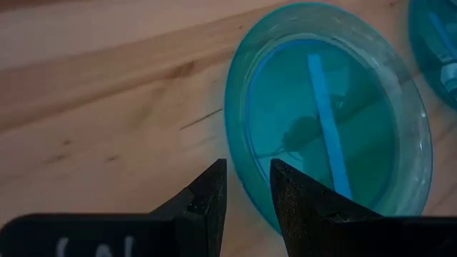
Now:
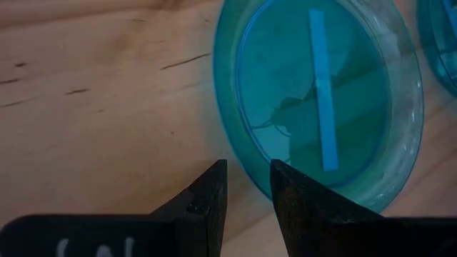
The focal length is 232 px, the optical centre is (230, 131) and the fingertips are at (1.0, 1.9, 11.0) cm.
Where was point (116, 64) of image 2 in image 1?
[143, 130]
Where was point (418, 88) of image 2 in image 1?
[422, 117]
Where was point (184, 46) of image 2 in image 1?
[198, 105]
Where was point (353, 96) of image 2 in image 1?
[360, 129]
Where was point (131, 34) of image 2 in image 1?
[153, 102]
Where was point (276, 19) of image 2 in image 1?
[277, 69]
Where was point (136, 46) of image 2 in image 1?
[158, 112]
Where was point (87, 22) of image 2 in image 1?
[117, 98]
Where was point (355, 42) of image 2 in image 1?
[353, 77]
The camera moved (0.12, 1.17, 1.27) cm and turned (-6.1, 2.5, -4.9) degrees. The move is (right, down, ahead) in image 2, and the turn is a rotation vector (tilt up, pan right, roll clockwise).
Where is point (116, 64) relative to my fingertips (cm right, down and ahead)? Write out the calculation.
In image 1: (143, 130)
Lens distortion: small
Without the rotation = (143, 130) rotated by (6.1, -2.5, 4.9) degrees = (132, 97)
Parallax in y = 97 − 64 = 33 px
Pixels from centre = 97 − 131 = -34 px
Depth = (focal length × move down − pixels from centre × move ahead) ÷ parallax = (232 × 1.17 − (-34) × 1.27) ÷ 33 = (271.44 − (-43.18)) ÷ 33 = 314.62 ÷ 33 = 9.5 cm
Right of the camera = (x − centre x) × depth ÷ focal length = (116 − 230) × 9.5 ÷ 232 = -4.7 cm
Down from the camera = (y − centre y) × depth ÷ focal length = (64 − 131) × 9.5 ÷ 232 = -2.7 cm
Offset = (right, down, depth) − fingertips = (-4.7, -2.7, 9.5) − (1.0, 1.9, 11.0) = (-5.7, -4.6, -1.5) cm
Between the fingers? no
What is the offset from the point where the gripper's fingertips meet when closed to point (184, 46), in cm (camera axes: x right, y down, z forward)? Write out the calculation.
In image 1: (198, 105)
Lens distortion: small
Without the rotation = (198, 105) rotated by (6.1, -2.5, 4.9) degrees = (190, 76)
Parallax in y = 76 − 46 = 30 px
Pixels from centre = 76 − 131 = -55 px
Depth = (focal length × move down − pixels from centre × move ahead) ÷ parallax = (232 × 1.17 − (-55) × 1.27) ÷ 30 = (271.44 − (-69.85)) ÷ 30 = 341.29 ÷ 30 = 11.4 cm
Right of the camera = (x − centre x) × depth ÷ focal length = (184 − 230) × 11.4 ÷ 232 = -2.3 cm
Down from the camera = (y − centre y) × depth ÷ focal length = (46 − 131) × 11.4 ÷ 232 = -4.2 cm
Offset = (right, down, depth) − fingertips = (-2.3, -4.2, 11.4) − (1.0, 1.9, 11.0) = (-3.3, -6.1, 0.4) cm
Between the fingers? no
